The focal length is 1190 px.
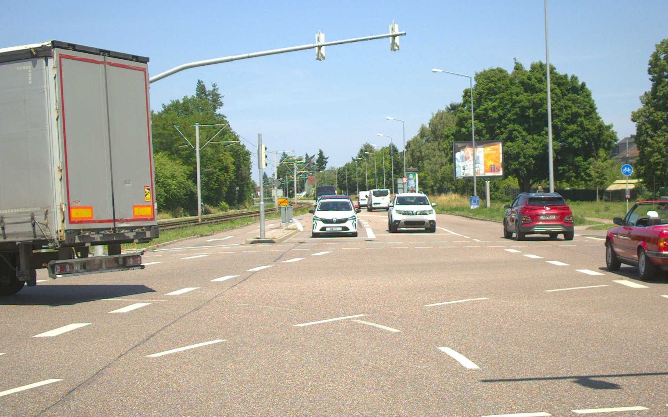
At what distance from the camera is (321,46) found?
36.3 metres

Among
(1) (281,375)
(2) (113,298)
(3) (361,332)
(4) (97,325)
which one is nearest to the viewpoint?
(1) (281,375)

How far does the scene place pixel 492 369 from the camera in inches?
407

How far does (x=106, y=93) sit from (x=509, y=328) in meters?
7.50

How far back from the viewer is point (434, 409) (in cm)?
847

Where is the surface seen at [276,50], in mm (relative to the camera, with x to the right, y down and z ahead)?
(-1671, -4670, 36304)

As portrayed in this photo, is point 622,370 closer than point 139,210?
Yes

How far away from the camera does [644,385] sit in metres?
9.30

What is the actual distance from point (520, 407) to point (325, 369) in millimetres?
2401

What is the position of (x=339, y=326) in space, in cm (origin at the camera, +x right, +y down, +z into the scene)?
(8, 141, 1388)

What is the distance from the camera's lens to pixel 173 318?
1515 cm

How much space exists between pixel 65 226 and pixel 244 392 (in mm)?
8716

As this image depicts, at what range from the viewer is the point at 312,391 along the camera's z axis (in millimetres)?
9280

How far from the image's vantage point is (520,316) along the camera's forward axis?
14702mm

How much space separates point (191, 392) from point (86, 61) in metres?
9.09

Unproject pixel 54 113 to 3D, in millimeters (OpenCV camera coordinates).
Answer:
(-4029, -1311, 17290)

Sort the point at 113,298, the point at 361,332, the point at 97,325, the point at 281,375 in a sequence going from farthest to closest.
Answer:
the point at 113,298 > the point at 97,325 > the point at 361,332 > the point at 281,375

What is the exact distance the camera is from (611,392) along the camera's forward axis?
354 inches

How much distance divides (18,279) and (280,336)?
335 inches

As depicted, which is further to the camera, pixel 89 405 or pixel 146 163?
pixel 146 163

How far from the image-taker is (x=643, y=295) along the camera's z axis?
17640 millimetres

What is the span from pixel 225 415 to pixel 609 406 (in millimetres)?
2728

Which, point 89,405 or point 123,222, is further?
point 123,222
